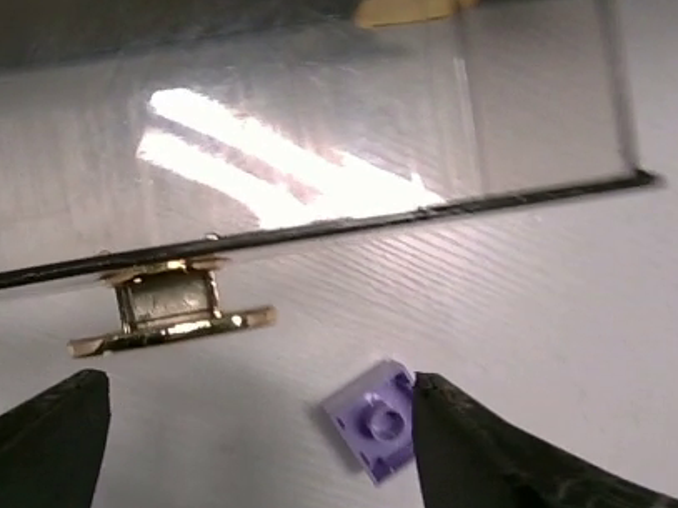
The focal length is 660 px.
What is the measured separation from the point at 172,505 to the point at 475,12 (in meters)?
0.221

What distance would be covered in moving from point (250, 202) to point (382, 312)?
6.5 centimetres

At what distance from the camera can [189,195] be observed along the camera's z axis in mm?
243

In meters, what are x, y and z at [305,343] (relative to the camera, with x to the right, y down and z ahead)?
(-0.013, 0.034, 0.247)

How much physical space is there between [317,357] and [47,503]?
148 millimetres

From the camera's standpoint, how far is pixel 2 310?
0.753 ft

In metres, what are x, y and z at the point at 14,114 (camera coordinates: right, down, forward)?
(-0.119, -0.051, 0.234)

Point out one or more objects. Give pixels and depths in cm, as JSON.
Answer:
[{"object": "translucent brownish cabinet drawers", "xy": [210, 140], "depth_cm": 24.5}]

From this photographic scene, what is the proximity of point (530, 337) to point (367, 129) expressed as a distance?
4.04 inches

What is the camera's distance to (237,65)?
24.8 cm

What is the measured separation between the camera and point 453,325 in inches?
10.08

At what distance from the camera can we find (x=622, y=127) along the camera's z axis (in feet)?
0.890

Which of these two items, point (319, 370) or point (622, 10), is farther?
point (622, 10)

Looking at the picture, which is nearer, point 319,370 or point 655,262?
point 319,370

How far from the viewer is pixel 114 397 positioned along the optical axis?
0.767 feet

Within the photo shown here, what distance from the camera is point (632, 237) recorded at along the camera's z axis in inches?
10.62

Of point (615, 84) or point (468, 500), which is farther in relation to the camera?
point (615, 84)

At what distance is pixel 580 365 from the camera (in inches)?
10.37
